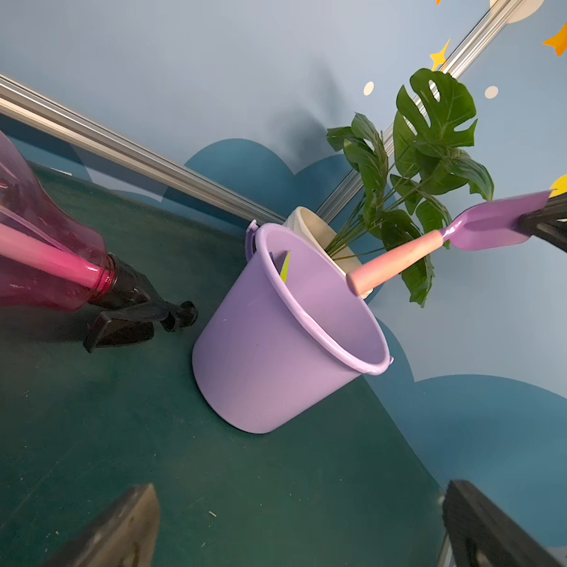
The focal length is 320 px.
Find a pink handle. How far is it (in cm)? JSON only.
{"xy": [388, 264], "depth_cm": 28.7}
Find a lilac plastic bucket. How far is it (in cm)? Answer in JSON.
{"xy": [290, 339], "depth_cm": 29.7}
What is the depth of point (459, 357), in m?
0.72
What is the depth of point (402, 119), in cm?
56.0
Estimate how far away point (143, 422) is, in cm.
30.2
